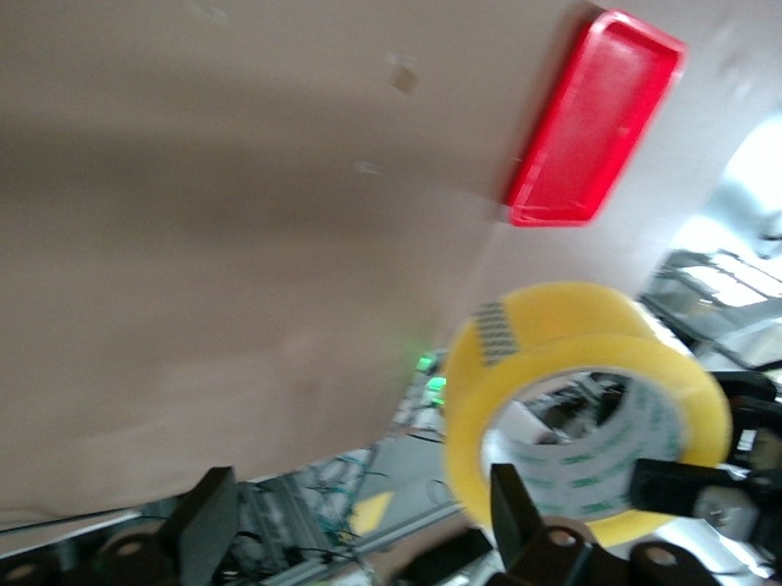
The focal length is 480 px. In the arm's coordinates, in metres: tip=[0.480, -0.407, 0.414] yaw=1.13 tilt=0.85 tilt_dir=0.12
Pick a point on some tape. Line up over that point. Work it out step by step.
Tape: pixel (563, 329)
Spot straight below the gripper: (138, 90)
Error right in the image ≈ 0.116 m
Error up in the image ≈ -0.009 m
Image right, in the arm's axes = (cos(yaw), sin(yaw)) = (cos(1.13), sin(1.13)) = (0.427, 0.904)
Image up, in the arm's axes = (-sin(yaw), cos(yaw)) = (-0.904, 0.427)
Move = error right * image right + error up * image up = 0.116 * (0.427, 0.904) + (-0.009) * (-0.904, 0.427) = (0.058, 0.101) m
New position = tip + move = (0.480, -0.407) + (0.058, 0.101) = (0.538, -0.306) m
Distance to move = sqrt(0.058^2 + 0.101^2) = 0.116 m
Lined up already (within 0.02 m)? 0.116 >= 0.02, so no
